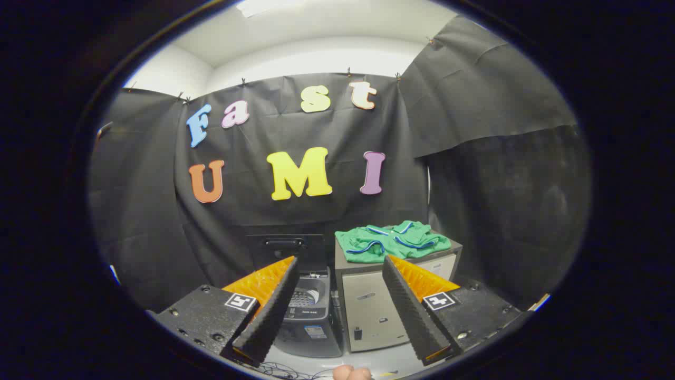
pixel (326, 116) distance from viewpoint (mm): 920
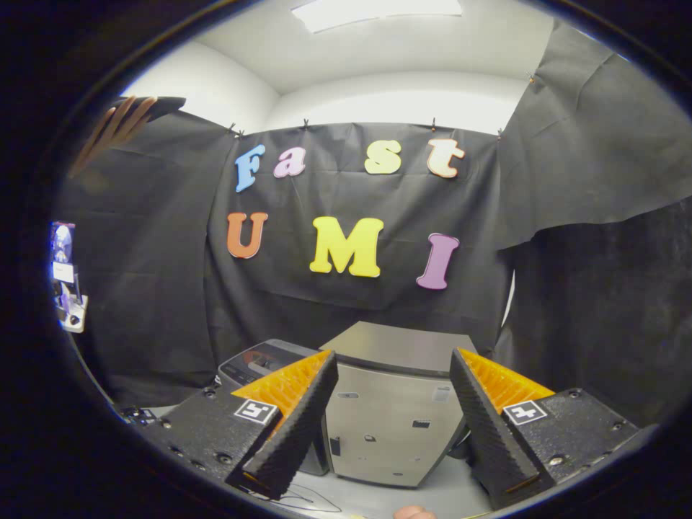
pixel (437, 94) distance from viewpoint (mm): 959
